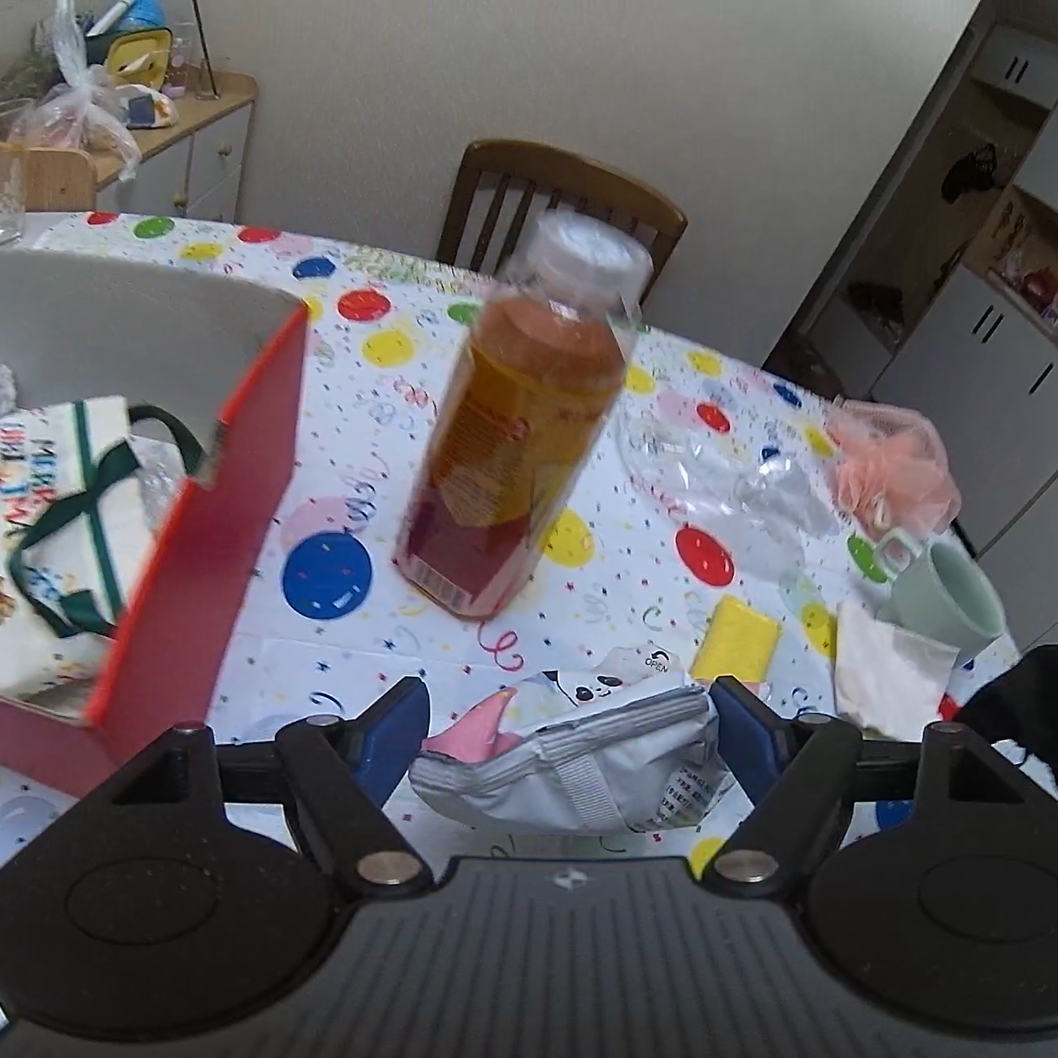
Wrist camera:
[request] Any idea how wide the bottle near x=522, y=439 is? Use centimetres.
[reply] 6.0 centimetres.
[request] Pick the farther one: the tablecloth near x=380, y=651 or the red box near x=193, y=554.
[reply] The tablecloth.
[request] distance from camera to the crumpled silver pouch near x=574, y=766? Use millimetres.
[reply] 121 millimetres.
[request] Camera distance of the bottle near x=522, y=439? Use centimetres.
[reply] 21.6 centimetres.
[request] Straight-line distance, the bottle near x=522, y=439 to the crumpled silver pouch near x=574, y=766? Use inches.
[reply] 5.0 inches.
